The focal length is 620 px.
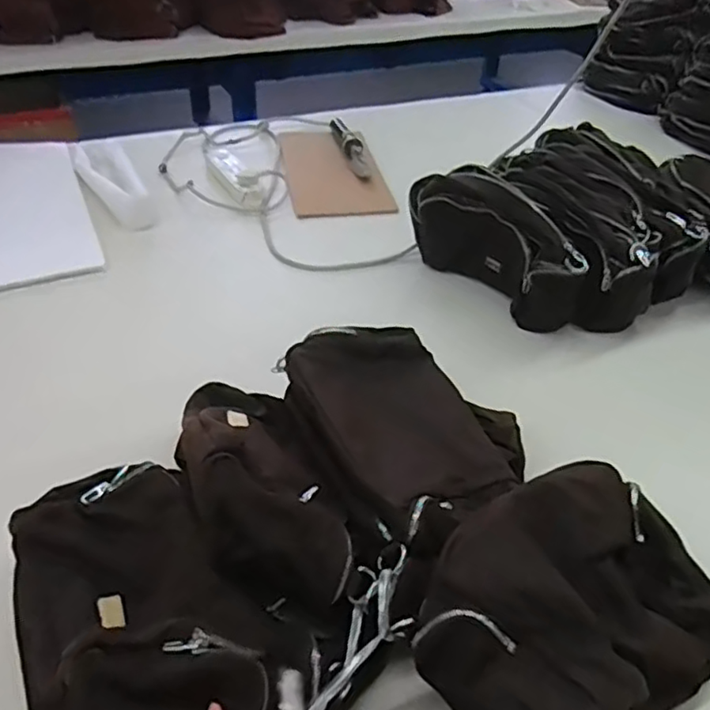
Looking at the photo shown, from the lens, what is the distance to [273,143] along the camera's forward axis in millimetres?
1368

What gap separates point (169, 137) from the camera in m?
1.346

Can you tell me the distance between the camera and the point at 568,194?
0.877 m

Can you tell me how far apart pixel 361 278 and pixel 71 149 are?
70.5 cm

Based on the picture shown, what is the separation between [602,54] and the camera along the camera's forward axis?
1.767 metres

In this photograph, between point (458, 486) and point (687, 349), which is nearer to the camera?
point (458, 486)

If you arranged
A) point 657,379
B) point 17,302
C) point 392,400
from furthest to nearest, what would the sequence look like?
1. point 17,302
2. point 657,379
3. point 392,400

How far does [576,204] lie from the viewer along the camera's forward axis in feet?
2.827

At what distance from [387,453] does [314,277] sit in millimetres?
494

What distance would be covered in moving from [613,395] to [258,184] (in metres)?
0.730

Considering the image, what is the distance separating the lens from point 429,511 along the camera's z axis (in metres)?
0.520

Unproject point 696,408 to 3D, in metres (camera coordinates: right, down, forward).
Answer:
(0.436, 0.068, 0.795)

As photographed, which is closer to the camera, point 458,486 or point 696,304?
point 458,486

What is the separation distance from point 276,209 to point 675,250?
657mm

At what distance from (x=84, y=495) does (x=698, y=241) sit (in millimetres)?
810

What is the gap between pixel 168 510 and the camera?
54.2 cm

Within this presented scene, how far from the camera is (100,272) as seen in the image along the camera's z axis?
953mm

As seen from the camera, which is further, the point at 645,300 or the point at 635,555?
the point at 645,300

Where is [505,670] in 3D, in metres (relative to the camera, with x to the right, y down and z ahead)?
(0.102, 0.213, 0.420)

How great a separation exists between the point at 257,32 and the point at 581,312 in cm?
230.6

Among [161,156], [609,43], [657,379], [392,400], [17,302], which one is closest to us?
[392,400]

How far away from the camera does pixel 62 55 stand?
2221 millimetres

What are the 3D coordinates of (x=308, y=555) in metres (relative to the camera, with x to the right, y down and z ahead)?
(-0.035, 0.152, 0.471)
